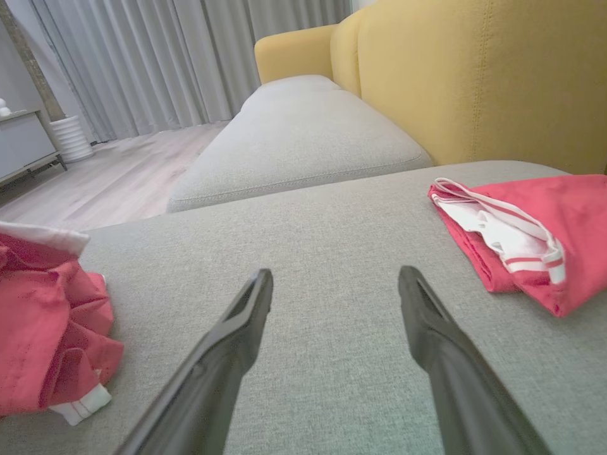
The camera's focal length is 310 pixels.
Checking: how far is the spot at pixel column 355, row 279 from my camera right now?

23.8 centimeters

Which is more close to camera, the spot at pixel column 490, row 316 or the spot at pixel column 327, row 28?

The spot at pixel column 490, row 316

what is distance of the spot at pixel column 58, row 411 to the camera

18.2 centimeters

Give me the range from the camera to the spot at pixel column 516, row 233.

22.0 centimeters

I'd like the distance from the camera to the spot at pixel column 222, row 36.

325.8 centimeters

